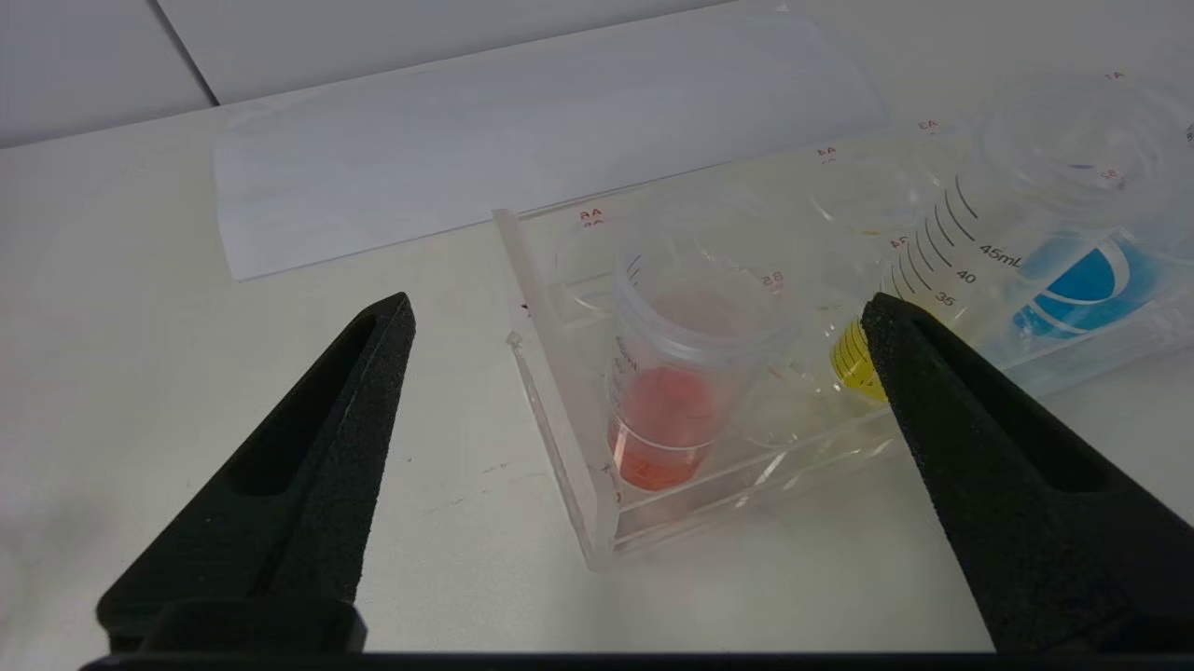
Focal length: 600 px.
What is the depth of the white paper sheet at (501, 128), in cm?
28.7
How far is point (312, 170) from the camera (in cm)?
25.9
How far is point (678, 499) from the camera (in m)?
0.192
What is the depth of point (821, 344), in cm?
21.8
